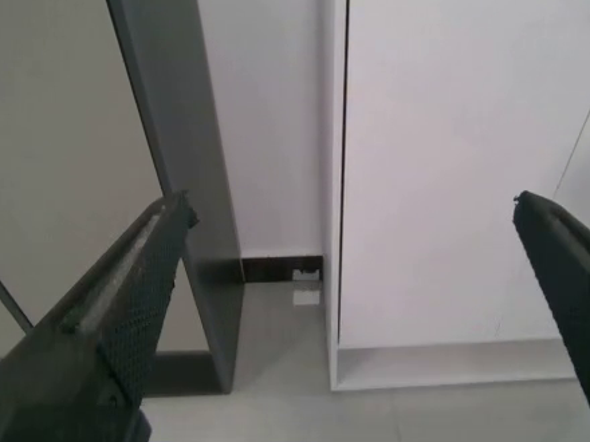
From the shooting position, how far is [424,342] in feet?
1.885

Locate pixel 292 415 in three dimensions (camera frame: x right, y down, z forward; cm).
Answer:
(-0.2, 26.4, 59.3)

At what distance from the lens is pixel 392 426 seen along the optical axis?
1.884ft

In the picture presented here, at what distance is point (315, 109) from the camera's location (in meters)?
0.634

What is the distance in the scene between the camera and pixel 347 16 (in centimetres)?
34.7

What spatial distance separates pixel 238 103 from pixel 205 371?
0.376 metres

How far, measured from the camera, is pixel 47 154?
1.324 ft

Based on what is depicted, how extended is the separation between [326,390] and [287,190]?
0.310 meters

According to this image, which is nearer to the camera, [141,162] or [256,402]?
[141,162]

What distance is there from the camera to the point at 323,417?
59.0 cm

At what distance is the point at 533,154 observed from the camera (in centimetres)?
41.0

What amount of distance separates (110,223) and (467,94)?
1.184 feet

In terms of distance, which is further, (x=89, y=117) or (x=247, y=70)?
(x=247, y=70)

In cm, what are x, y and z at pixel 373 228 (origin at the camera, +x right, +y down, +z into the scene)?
(8.4, 0.8, 46.2)

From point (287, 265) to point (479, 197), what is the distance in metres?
0.422

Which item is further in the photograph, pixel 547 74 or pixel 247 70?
pixel 247 70

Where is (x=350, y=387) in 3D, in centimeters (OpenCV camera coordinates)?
(7.9, 23.4, 61.0)

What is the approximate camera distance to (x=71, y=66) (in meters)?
0.358

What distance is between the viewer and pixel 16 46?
34.8 centimetres

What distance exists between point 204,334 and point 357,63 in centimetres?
37.6
